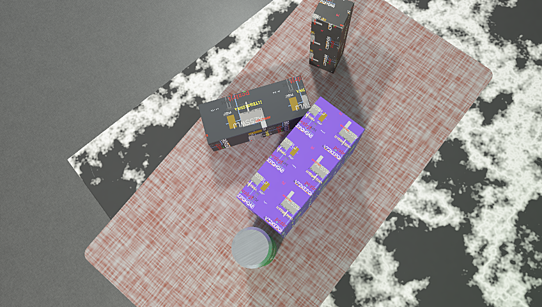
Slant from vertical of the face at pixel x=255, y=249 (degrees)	90
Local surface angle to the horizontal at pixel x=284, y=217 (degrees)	0
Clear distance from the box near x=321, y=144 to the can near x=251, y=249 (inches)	0.4
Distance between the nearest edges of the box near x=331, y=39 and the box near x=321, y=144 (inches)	3.8
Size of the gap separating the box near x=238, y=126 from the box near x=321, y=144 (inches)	0.3
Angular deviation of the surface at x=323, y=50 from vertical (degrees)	0
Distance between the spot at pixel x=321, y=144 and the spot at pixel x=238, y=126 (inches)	6.4
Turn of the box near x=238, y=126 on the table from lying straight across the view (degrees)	16
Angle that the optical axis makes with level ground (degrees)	76
